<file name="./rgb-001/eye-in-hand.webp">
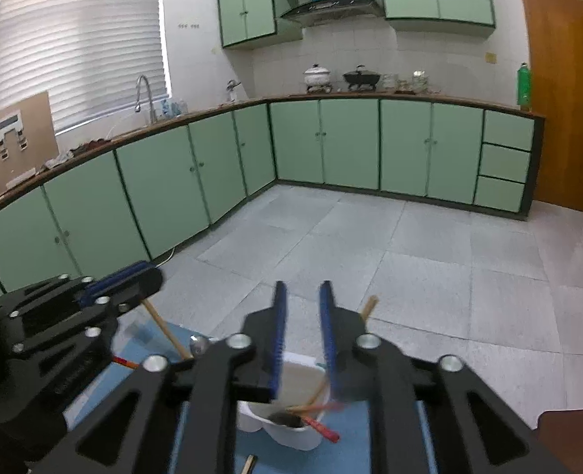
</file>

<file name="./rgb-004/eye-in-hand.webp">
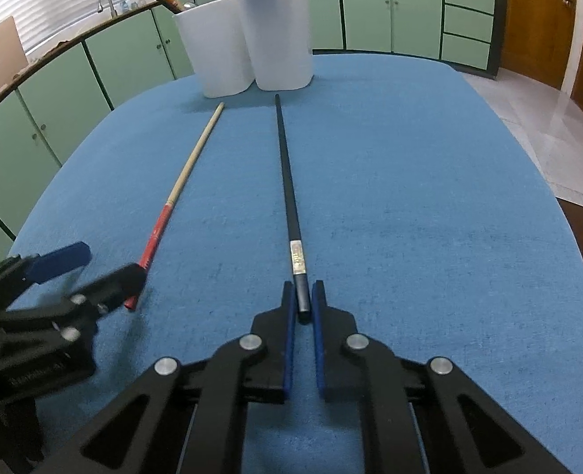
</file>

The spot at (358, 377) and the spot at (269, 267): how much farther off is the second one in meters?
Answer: 0.08
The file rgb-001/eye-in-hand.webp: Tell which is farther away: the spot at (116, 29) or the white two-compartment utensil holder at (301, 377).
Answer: spot at (116, 29)
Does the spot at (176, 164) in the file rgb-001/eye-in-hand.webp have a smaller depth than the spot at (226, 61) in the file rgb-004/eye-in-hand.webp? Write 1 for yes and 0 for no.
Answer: 0
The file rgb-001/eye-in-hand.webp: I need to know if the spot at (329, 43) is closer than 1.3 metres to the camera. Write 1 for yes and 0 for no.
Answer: 0
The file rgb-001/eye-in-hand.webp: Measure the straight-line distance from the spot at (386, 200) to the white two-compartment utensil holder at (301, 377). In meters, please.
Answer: 1.87
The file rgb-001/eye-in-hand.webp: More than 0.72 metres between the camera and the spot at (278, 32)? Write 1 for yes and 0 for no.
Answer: 1
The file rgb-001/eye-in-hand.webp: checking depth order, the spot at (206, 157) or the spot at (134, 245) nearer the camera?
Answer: spot at (134, 245)
